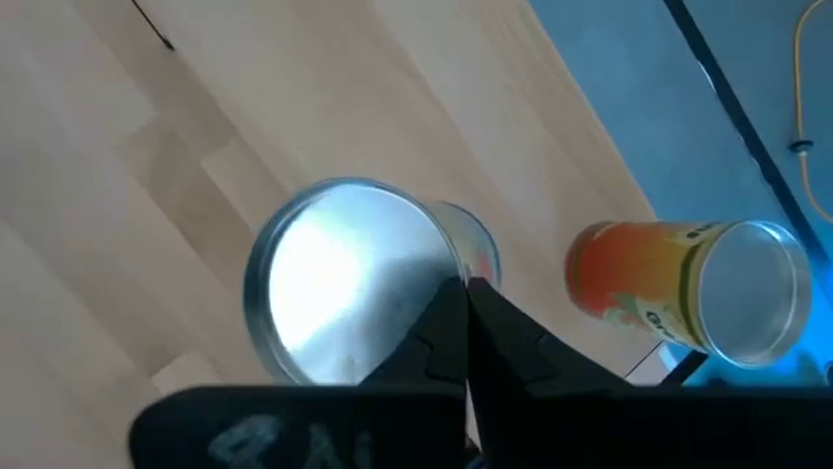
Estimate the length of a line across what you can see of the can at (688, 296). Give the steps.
Actual size ≈ 5.8 cm
Endpoints: (688, 224), (688, 345)
Size in pixels = 345 - 224 = 121 px
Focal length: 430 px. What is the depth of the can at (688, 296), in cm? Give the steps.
Depth = focal length · actual size / size in pixels = 430 · 5.8 / 121 = 20.6 cm
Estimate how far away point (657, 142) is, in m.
1.450
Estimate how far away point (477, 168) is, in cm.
26.6
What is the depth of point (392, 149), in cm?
25.3
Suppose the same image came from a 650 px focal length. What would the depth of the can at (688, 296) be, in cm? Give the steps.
Depth = focal length · actual size / size in pixels = 650 · 5.8 / 121 = 31.2 cm
